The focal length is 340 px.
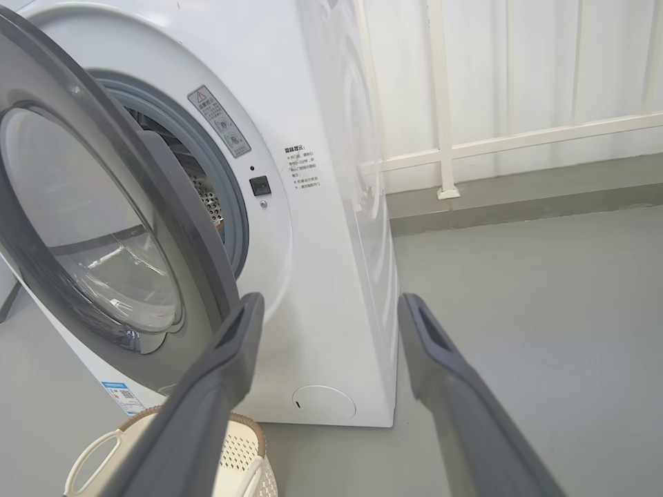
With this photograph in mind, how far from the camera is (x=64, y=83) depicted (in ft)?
0.654

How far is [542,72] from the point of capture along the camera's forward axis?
0.927m

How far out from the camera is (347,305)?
41.6 cm

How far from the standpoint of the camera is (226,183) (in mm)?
383

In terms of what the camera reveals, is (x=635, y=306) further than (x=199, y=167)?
Yes

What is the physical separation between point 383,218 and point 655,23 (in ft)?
2.959

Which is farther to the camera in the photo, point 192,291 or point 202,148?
point 202,148

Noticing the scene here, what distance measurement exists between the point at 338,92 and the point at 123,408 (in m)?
0.739

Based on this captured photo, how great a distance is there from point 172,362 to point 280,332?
0.140m

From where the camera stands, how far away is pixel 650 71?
2.859 ft

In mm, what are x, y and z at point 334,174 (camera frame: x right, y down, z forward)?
(4, -76, 345)

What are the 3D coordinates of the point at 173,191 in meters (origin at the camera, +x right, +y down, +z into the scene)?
(-0.108, -0.039, 0.224)

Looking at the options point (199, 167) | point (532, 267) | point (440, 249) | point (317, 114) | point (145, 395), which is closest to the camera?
point (317, 114)

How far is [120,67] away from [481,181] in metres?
1.096

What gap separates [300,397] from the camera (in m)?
0.523

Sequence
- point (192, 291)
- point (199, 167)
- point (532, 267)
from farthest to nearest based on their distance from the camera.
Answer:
point (532, 267)
point (199, 167)
point (192, 291)

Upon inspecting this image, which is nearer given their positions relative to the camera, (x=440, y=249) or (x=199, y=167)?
(x=199, y=167)

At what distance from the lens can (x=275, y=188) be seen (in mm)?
375

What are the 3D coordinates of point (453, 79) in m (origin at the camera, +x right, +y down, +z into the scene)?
(0.351, -0.487, 0.965)

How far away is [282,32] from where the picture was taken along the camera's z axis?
287 millimetres

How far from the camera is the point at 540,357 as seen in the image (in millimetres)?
611

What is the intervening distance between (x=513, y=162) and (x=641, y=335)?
26.51 inches

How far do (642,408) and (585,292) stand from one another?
29.7cm
